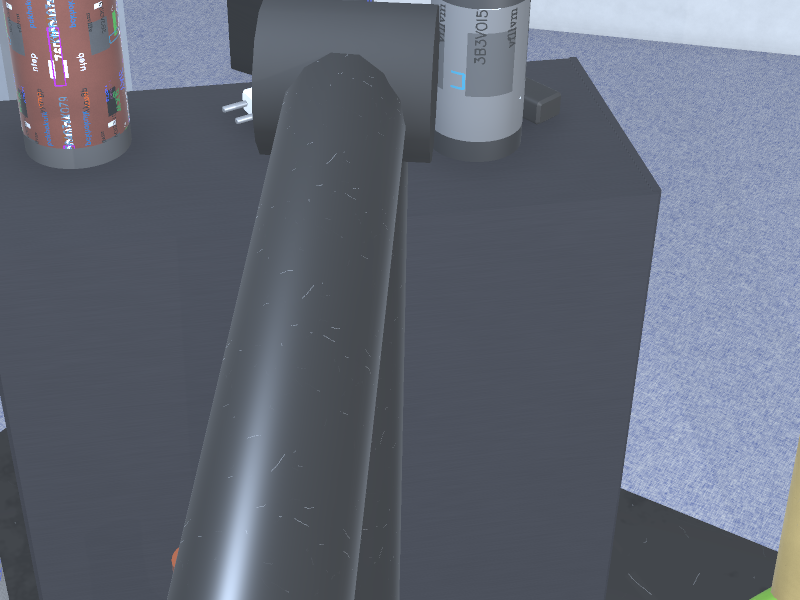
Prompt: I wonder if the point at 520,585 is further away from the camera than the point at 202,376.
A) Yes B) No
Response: A)

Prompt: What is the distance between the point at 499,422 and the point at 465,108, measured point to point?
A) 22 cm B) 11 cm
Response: A)

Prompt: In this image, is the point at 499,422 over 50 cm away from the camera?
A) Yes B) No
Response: A)

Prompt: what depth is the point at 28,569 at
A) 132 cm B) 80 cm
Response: A)

